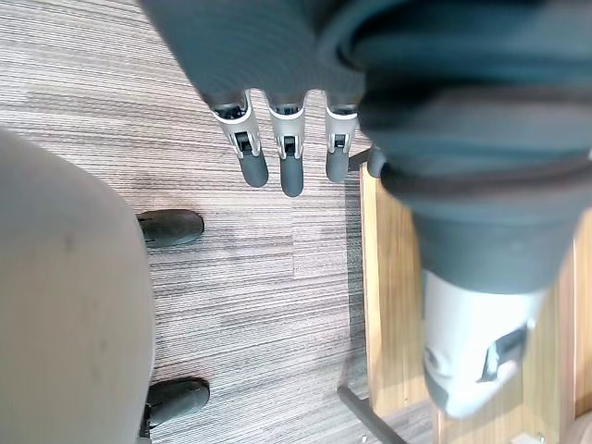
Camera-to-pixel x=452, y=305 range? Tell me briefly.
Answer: 7.4cm or so.
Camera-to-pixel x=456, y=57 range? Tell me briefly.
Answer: 4.4cm or so.
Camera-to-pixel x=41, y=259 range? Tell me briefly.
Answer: 12.1cm or so.
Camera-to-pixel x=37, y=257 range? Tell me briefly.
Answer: 11.9cm or so.
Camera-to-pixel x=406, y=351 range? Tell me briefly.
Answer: 58.9cm or so.
